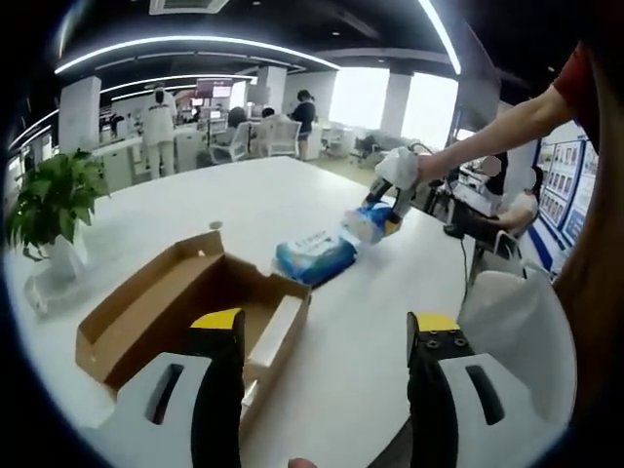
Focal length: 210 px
Estimate the distance from the camera to pixel column 370, row 100. Measure in metres. No need to be exact.
about 4.66 m
Between pixel column 299, row 185 and pixel column 367, row 214, which is nearer the lens?
pixel column 367, row 214
Guess how far pixel column 227, row 342 is from the lens. Measure in metres. No need to be exact.
about 0.07 m
